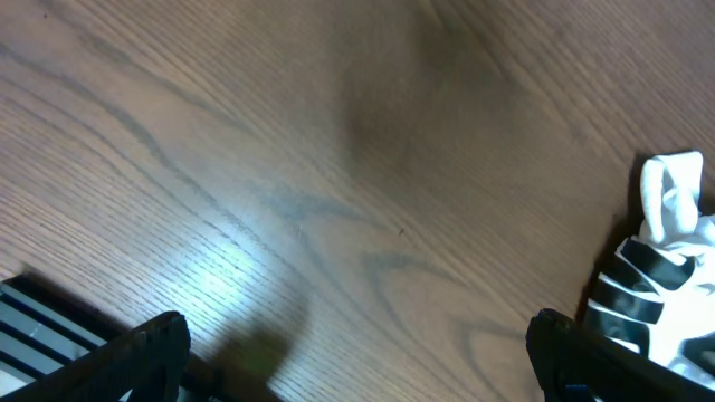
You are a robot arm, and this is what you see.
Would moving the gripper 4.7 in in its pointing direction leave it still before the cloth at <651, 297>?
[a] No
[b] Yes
b
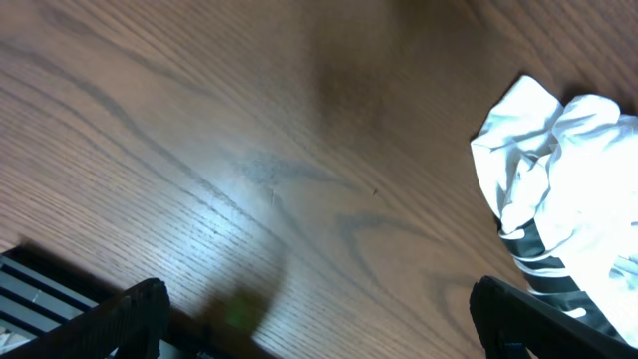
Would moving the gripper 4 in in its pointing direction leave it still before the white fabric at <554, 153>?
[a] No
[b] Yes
b
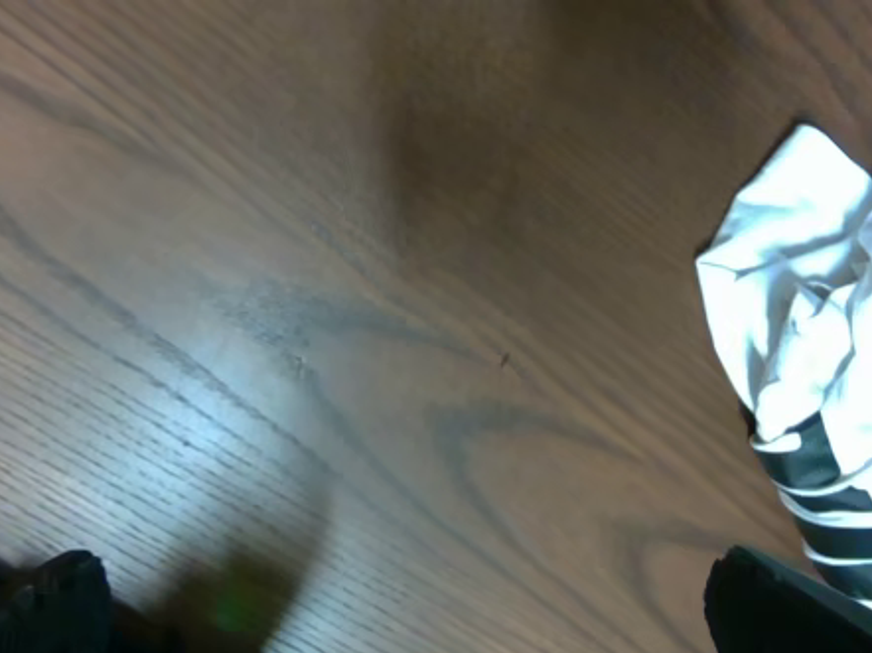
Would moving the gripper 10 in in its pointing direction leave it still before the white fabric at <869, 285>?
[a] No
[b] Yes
a
